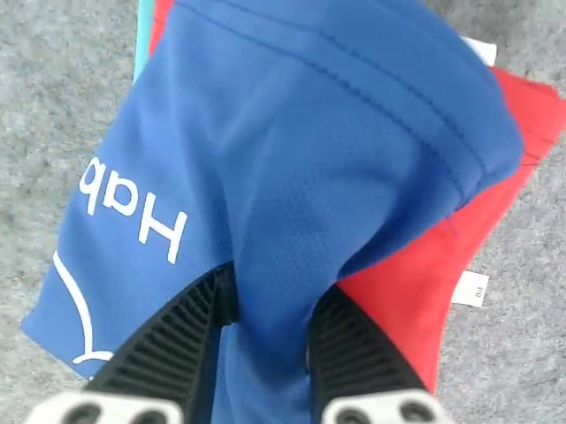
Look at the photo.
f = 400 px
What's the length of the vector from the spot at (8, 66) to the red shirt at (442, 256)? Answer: 213mm
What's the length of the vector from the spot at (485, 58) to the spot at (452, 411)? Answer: 199mm
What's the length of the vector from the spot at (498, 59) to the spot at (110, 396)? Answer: 207mm
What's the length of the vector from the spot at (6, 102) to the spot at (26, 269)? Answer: 87mm
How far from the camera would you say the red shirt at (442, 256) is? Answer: 149mm
